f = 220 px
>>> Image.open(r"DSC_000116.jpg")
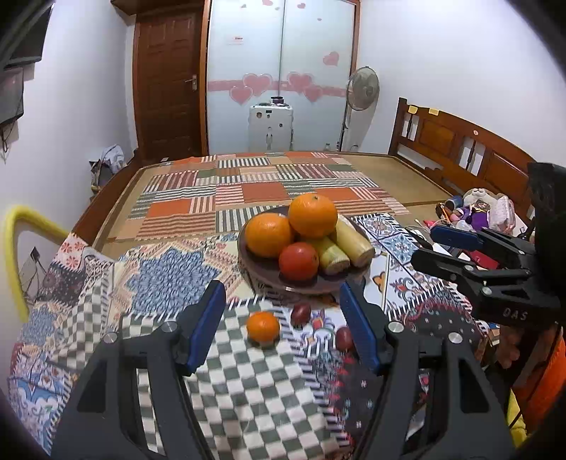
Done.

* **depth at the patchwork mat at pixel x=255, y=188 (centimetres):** 91
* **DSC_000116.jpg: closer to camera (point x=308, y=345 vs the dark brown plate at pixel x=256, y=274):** point x=308, y=345
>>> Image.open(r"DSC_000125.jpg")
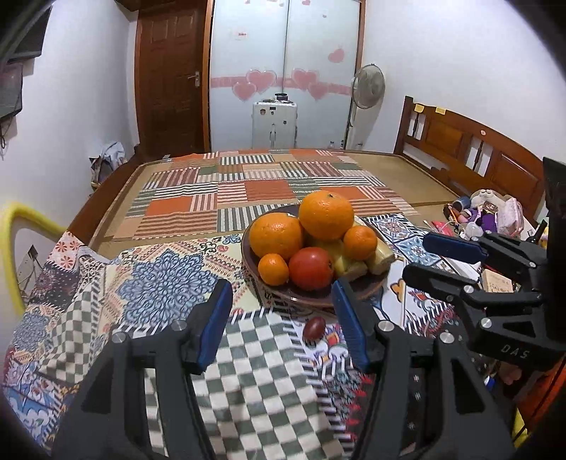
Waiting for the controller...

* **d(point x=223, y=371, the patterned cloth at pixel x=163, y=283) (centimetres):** 14
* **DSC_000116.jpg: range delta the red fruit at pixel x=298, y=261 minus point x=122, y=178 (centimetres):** -60
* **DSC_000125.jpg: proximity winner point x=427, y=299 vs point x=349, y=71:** point x=427, y=299
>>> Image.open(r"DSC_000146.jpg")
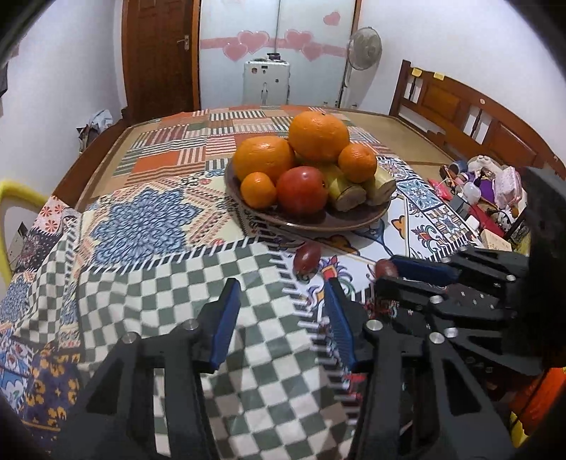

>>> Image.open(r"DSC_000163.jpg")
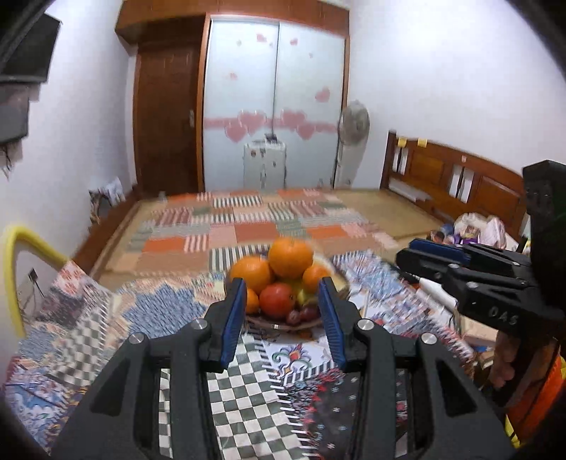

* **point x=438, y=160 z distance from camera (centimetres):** 115
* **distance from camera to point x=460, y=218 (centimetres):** 93
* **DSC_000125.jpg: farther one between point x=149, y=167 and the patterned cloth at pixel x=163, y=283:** point x=149, y=167
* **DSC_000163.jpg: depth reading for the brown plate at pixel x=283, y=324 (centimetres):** 26
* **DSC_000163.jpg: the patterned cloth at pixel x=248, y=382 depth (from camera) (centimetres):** 20
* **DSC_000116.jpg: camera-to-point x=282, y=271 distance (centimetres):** 26
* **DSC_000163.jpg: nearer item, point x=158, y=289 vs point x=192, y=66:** point x=158, y=289
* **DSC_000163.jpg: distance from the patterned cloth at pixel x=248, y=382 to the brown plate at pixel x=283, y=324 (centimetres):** 9
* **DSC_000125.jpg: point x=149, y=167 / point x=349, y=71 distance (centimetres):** 206
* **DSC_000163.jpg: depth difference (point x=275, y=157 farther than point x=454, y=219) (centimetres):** 69
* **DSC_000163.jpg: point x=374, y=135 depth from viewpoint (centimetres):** 178
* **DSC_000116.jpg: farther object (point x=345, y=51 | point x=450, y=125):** point x=345, y=51
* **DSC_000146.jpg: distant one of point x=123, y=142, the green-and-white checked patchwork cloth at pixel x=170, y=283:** point x=123, y=142
